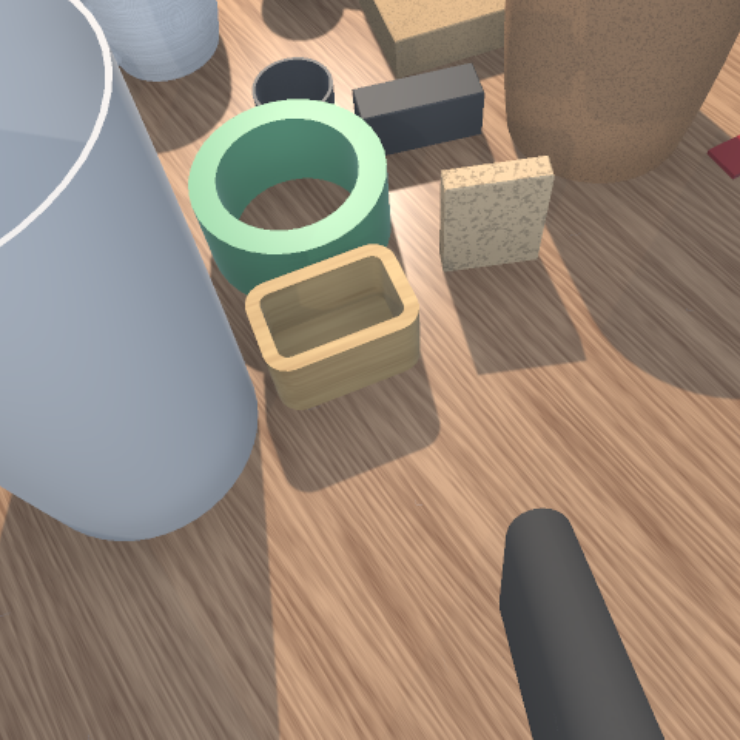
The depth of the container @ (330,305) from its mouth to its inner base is 4 cm.
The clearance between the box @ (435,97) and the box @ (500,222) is 8 cm.
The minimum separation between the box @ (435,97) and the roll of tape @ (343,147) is 1 cm.
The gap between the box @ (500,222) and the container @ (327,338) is 3 cm.
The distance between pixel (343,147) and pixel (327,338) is 11 cm.
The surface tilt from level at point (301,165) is 90 deg.
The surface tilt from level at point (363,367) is 90 deg.
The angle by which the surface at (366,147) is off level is 0 deg.
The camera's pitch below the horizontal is 62 deg.
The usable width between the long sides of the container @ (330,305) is 4 cm.
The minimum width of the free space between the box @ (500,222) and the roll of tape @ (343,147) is 3 cm.
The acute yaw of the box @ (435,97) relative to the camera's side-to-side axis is 13 deg.
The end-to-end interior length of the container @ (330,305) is 6 cm.
